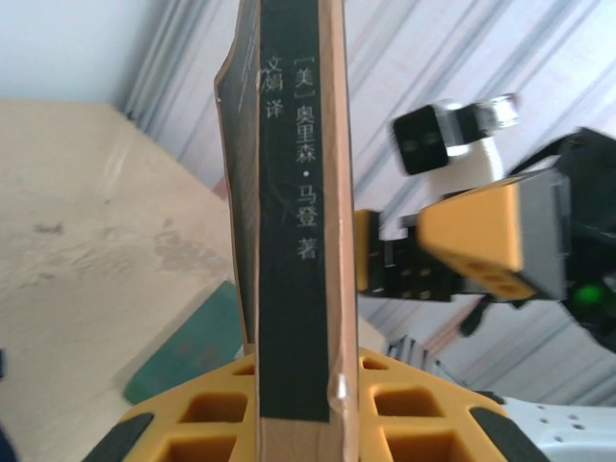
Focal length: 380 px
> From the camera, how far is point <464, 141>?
Somewhere near 9.3 in.
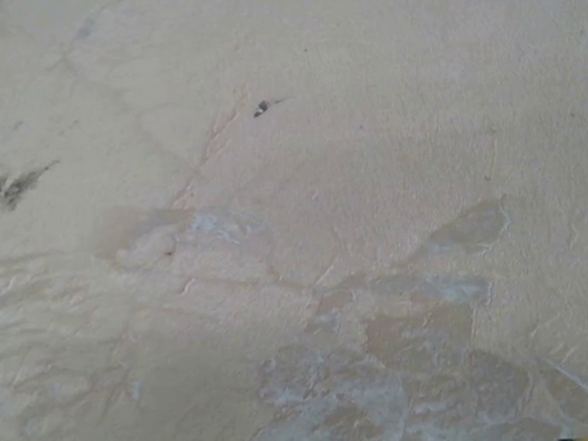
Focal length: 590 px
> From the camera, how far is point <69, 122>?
Somewhere near 8.9 in.
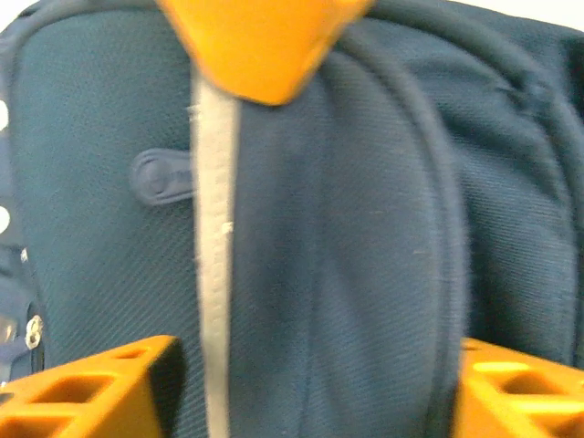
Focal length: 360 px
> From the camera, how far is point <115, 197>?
Somewhere near 3.7 in.
